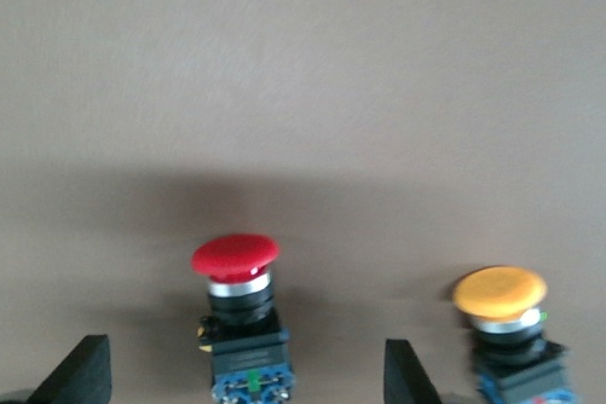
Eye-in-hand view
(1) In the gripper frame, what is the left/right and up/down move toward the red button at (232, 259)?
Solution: left 1.0 centimetres, up 2.0 centimetres
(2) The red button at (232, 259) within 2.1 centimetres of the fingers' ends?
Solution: no
